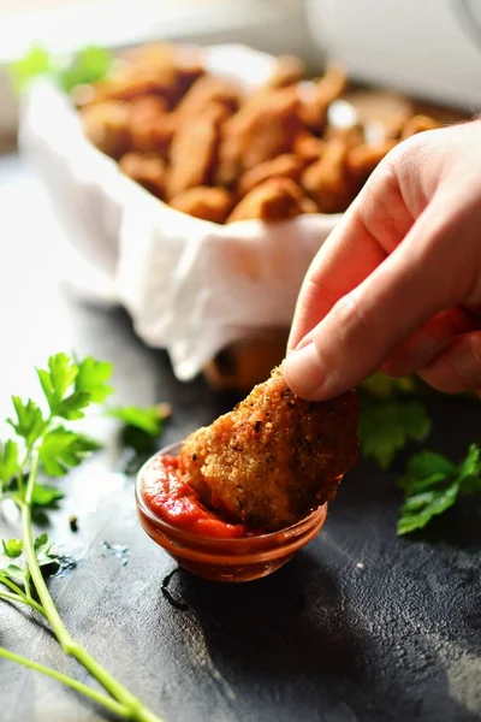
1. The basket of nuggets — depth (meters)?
0.687 metres
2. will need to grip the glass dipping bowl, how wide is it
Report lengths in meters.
0.054 metres
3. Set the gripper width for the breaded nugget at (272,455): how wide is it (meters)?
0.047 metres
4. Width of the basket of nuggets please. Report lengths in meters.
0.184 metres
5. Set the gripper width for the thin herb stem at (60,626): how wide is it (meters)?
0.004 metres
